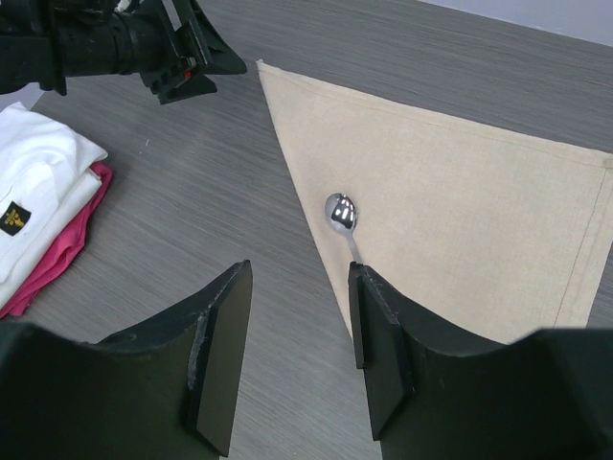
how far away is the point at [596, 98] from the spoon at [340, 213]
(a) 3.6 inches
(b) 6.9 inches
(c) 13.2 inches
c
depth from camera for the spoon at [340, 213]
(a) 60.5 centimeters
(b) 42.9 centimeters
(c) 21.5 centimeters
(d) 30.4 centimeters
b
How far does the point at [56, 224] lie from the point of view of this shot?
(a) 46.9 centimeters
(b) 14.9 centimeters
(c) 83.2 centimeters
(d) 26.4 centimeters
a
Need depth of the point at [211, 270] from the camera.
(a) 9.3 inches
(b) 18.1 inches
b
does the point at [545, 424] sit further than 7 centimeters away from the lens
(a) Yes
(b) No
b
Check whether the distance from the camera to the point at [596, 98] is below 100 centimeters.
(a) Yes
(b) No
a
